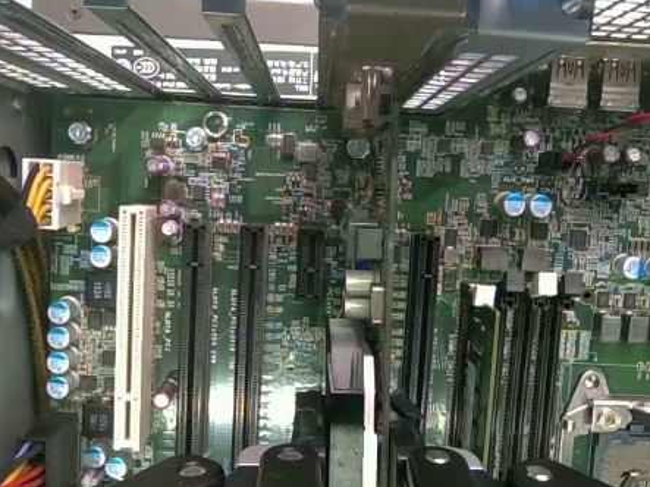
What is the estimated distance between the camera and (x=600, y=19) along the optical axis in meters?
0.150

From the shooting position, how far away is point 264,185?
0.209 m

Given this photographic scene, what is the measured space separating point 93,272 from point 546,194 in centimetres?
16.7

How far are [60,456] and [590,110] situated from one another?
8.77 inches

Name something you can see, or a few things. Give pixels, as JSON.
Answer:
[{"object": "gpu", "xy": [352, 354]}]

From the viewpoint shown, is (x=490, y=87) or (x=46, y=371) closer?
(x=490, y=87)

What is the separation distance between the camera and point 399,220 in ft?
0.692

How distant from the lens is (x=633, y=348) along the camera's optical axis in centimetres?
21.6

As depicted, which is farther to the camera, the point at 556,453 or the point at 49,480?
the point at 556,453

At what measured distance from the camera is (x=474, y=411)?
0.216 meters

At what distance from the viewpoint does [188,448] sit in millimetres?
214

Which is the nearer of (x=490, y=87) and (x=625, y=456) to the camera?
(x=490, y=87)

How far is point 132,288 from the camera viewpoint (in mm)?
200

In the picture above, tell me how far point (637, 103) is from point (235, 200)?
0.142 metres

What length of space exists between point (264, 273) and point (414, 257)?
0.055 metres

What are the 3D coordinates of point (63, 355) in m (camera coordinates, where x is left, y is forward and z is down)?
(0.092, 0.204, 0.040)

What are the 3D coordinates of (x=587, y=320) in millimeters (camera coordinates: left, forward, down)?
(-98, 215, 29)

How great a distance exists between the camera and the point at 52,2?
0.344 ft
